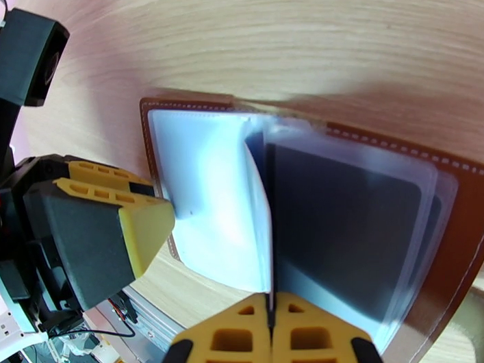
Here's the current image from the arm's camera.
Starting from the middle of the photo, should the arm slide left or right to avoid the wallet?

Left.

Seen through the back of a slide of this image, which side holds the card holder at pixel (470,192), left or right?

Left.

